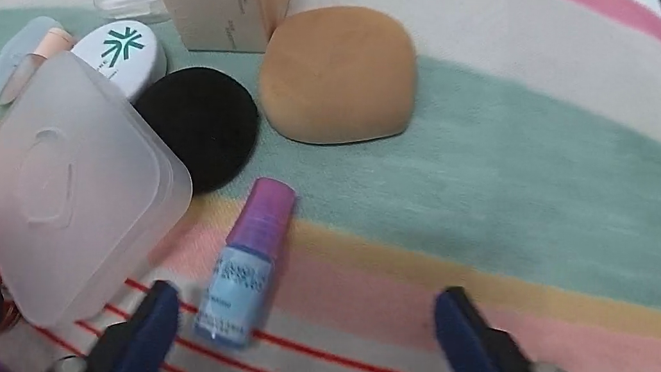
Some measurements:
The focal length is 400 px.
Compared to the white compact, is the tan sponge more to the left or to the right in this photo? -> right
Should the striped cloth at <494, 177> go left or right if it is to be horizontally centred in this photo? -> left
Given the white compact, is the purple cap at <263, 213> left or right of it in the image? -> right
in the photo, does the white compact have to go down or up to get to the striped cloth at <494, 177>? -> down
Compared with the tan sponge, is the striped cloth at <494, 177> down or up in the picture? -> down
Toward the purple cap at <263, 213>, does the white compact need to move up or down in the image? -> down
